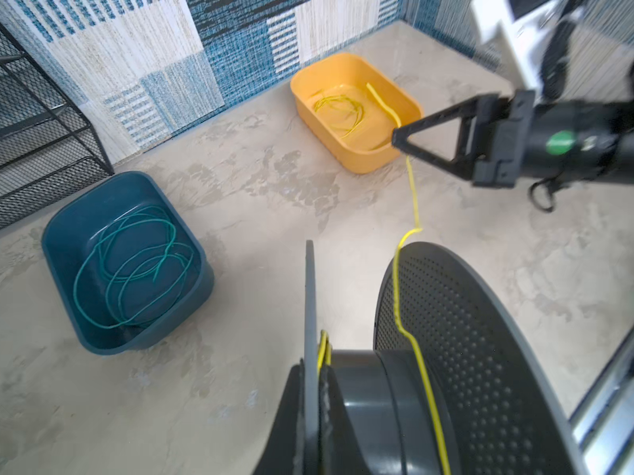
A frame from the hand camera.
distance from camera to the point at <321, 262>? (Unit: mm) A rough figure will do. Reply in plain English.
I'd say 411 mm.
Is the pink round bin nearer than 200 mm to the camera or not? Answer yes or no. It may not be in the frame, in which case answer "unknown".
unknown
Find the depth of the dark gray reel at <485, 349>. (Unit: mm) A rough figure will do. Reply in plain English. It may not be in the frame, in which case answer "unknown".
Approximately 95 mm.
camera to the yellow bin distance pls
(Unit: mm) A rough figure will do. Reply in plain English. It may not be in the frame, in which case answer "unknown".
Its depth is about 439 mm.
